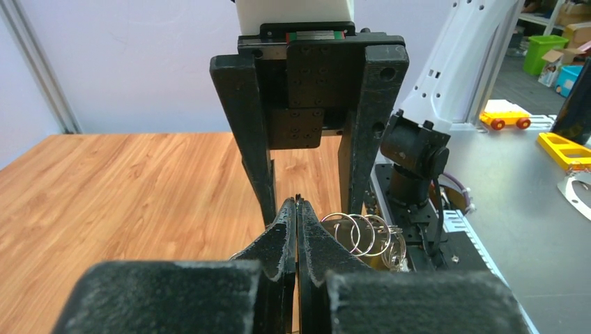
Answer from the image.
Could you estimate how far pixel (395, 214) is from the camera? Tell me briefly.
Depth: 47.3cm.
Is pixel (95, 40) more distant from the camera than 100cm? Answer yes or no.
no
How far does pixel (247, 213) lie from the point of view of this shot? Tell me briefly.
Maybe 49.1cm.
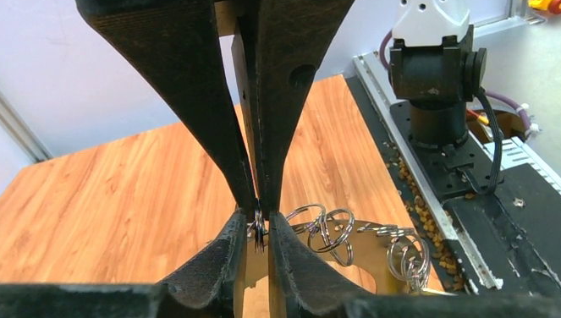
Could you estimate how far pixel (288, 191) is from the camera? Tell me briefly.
Depth: 48.0cm.
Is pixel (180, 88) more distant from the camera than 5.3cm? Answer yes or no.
yes
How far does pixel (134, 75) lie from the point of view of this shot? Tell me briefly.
Maybe 73.1cm.
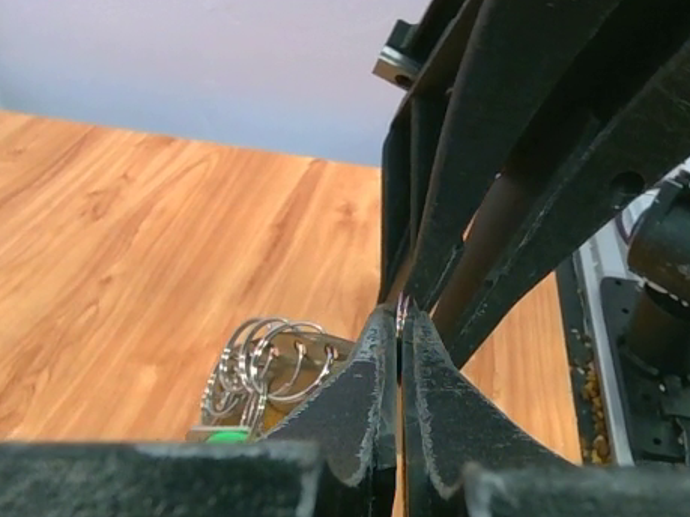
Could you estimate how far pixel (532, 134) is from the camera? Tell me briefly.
Depth: 14.8cm.
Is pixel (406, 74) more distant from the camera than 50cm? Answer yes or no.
no
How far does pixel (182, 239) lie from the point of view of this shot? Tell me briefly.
Maybe 58.9cm.
